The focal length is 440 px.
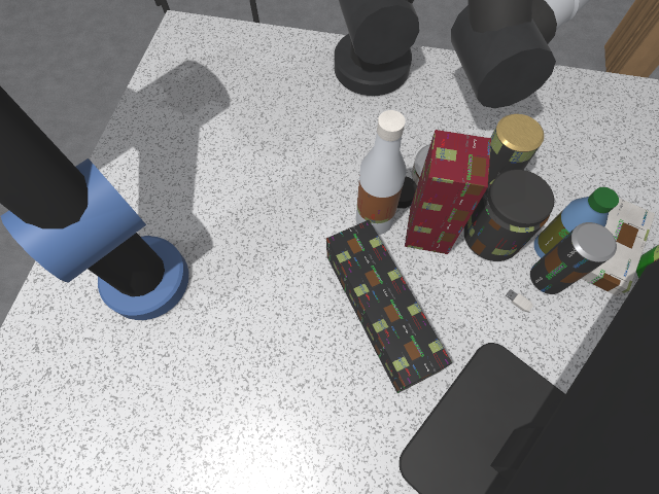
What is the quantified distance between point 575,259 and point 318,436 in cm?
39.3

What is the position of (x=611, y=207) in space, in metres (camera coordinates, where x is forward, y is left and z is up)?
(0.530, -0.341, 0.048)

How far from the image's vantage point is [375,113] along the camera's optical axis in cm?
78.3

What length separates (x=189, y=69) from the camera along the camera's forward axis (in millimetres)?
832

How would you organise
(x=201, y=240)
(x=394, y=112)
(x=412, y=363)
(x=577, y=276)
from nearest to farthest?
1. (x=394, y=112)
2. (x=412, y=363)
3. (x=577, y=276)
4. (x=201, y=240)

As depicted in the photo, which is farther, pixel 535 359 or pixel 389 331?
pixel 535 359

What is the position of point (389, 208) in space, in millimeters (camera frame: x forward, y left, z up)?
(612, -84, 54)

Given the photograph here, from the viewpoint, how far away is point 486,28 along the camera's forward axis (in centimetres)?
59.4

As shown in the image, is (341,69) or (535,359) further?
(341,69)

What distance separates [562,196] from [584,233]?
199 millimetres

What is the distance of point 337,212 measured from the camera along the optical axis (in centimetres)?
70.2

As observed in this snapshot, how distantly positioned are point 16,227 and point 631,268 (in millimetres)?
763

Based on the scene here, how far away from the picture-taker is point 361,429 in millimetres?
570

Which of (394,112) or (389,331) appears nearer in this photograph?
(394,112)

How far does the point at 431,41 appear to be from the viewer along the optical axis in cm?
208.1

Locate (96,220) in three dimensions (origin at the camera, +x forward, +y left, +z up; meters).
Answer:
(0.446, 0.238, 0.027)

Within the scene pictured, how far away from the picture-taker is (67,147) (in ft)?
6.08

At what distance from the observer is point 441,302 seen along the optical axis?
0.64 m

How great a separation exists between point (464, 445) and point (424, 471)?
0.200ft

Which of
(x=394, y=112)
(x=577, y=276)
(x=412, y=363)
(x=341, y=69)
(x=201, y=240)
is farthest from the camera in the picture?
(x=341, y=69)

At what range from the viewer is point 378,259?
590 mm

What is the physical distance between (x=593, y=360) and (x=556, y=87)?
21.82 inches

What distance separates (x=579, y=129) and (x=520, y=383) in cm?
46.4
